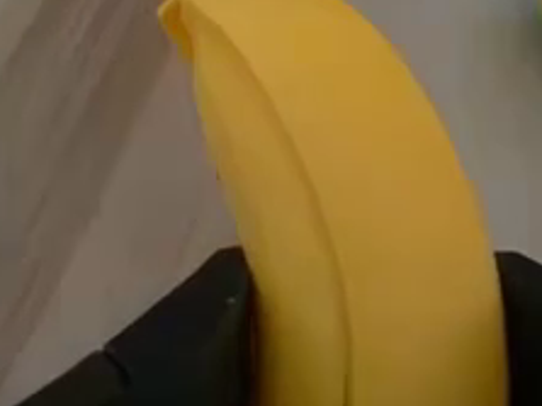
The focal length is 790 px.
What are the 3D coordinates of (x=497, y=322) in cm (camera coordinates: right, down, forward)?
(2.6, 1.4, 9.0)

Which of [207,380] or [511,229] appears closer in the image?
[207,380]

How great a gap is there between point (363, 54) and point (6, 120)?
81mm

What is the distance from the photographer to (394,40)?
0.582 ft

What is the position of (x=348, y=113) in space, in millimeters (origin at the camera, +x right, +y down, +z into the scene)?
(9, -11, 92)

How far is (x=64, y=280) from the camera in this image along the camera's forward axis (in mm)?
141

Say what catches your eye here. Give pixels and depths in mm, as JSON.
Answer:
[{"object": "yellow banana", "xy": [343, 297], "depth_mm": 86}]

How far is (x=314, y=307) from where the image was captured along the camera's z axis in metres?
0.09

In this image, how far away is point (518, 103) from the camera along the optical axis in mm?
179

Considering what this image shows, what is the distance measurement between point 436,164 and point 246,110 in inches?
0.92

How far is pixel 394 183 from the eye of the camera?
9.0cm

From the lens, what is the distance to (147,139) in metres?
0.15

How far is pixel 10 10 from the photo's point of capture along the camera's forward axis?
0.16 metres

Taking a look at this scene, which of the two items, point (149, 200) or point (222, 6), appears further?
point (149, 200)

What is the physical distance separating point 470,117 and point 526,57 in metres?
0.03

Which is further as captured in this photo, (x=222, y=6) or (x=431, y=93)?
(x=431, y=93)

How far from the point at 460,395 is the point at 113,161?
0.287 ft

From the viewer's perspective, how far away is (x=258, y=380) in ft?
0.30
